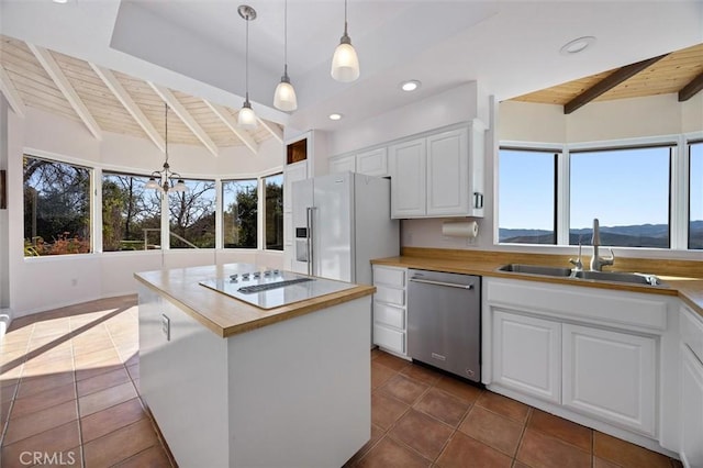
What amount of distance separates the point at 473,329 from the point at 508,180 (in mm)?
2445

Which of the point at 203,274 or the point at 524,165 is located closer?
the point at 203,274

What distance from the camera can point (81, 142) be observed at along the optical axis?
4.69 metres

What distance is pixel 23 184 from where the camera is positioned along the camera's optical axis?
157 inches

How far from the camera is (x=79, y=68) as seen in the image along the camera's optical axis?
12.3 ft

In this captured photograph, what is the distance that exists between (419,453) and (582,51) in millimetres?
2949

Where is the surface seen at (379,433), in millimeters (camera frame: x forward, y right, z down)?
(1809, 175, 1245)

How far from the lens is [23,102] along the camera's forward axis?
3.97 meters

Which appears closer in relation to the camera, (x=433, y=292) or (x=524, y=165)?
(x=433, y=292)

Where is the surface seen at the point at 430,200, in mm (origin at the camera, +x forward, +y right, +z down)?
(2914, 790, -337)

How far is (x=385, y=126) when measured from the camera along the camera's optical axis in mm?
3295

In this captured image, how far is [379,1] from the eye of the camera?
7.32 ft

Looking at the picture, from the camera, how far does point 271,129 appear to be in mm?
4566

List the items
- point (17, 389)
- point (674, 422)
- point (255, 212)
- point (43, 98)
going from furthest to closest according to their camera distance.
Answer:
1. point (255, 212)
2. point (43, 98)
3. point (17, 389)
4. point (674, 422)

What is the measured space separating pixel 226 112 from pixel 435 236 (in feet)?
12.6

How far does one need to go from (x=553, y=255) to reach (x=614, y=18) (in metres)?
1.67

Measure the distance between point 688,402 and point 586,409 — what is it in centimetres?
51

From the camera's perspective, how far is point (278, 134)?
183 inches

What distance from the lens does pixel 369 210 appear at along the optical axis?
119 inches

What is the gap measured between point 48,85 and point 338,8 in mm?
4277

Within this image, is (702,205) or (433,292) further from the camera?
(702,205)

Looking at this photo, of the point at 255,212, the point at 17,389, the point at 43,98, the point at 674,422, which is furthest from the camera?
the point at 255,212

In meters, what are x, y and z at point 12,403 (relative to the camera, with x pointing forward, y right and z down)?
(2.09, -2.44, 1.22)
